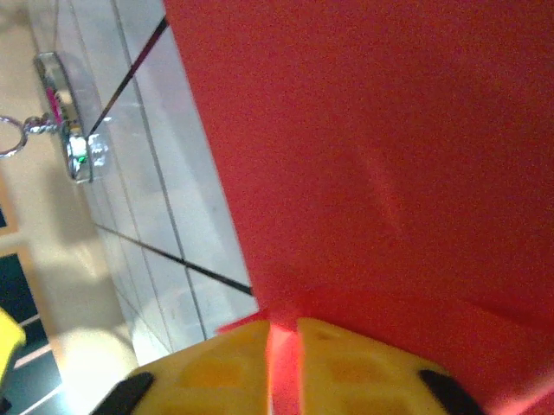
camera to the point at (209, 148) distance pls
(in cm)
11.8 centimetres
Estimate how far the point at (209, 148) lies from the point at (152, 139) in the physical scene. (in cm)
6.6 centimetres
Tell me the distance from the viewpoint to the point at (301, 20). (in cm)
6.9 centimetres
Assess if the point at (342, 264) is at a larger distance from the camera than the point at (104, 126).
no
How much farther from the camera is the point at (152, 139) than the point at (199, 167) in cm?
3.8 centimetres
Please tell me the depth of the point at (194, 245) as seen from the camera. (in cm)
16.2 centimetres
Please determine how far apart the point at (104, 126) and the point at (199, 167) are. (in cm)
16.8 centimetres
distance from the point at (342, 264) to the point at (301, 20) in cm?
5.3 centimetres
